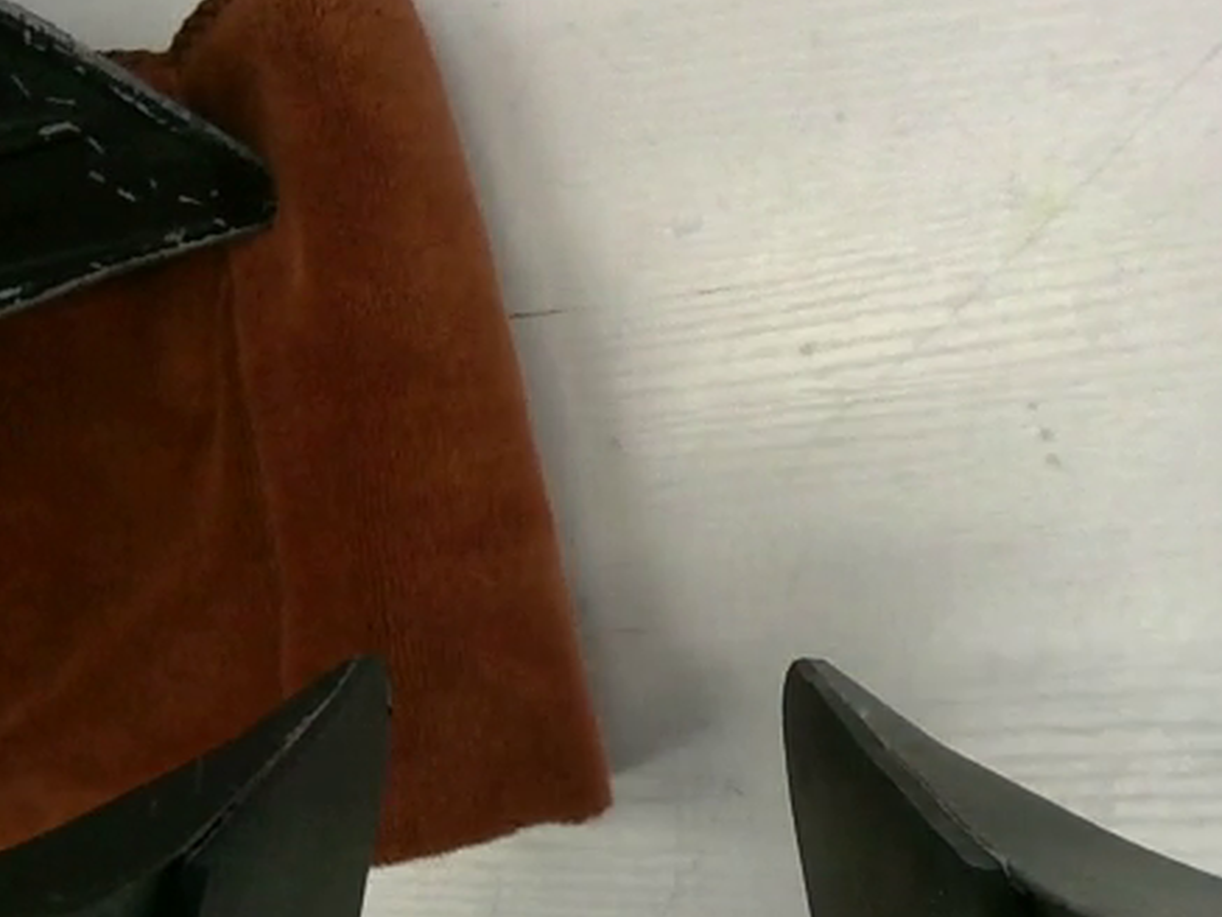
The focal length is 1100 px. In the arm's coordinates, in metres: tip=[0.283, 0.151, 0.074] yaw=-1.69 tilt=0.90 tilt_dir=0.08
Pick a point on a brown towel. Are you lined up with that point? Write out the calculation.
Brown towel: pixel (1, 566)
Going straight down, the gripper lands at: (665, 647)
Error right in the image ≈ -0.136 m
Error up in the image ≈ 0.015 m
Image right, in the arm's axes = (cos(yaw), sin(yaw)) = (cos(-1.69), sin(-1.69)) = (-0.119, -0.993)
Image up, in the arm's axes = (-sin(yaw), cos(yaw)) = (0.993, -0.119)
Move = error right × image right + error up × image up = -0.136 × (-0.119, -0.993) + 0.015 × (0.993, -0.119) = (0.031, 0.133) m
Target = tip + move = (0.283, 0.151) + (0.031, 0.133) = (0.314, 0.284) m
Distance to move = √(0.031² + 0.133²) = 0.137 m
Lined up (within 0.02 m)? 0.137 ≥ 0.02, so no
